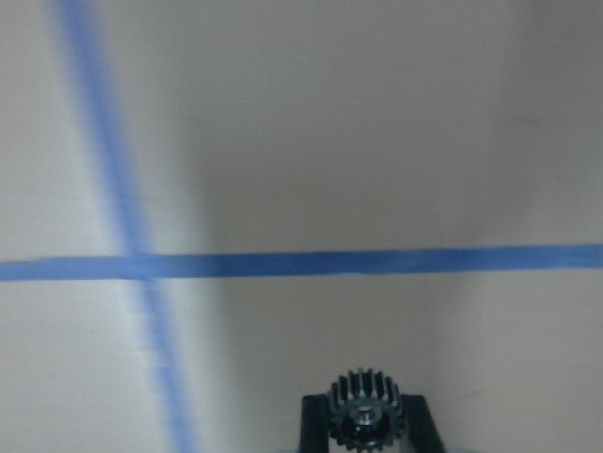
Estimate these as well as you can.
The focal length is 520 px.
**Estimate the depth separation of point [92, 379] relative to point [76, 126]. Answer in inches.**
By about 1.5 in.

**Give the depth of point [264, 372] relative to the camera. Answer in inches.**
It's roughly 8.8 in from the lens.

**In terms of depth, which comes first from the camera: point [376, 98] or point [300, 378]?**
That would be point [376, 98].

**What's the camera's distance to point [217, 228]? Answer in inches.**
Roughly 8.0 in from the viewpoint.

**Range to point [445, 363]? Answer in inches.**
The depth is 8.5 in.

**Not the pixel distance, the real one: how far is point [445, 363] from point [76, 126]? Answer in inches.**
~6.7 in

